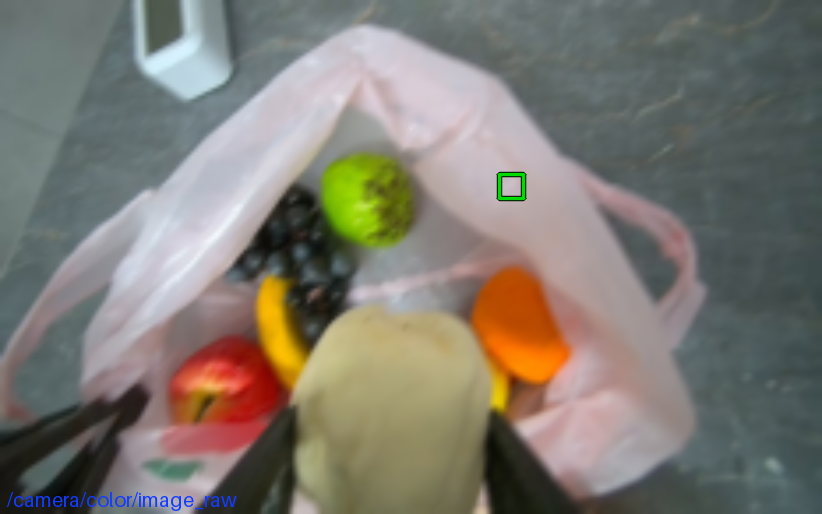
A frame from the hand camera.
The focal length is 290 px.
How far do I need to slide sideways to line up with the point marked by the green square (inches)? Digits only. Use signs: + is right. 2.2
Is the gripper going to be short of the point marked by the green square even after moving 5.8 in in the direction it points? no
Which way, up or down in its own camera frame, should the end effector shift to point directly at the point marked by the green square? up
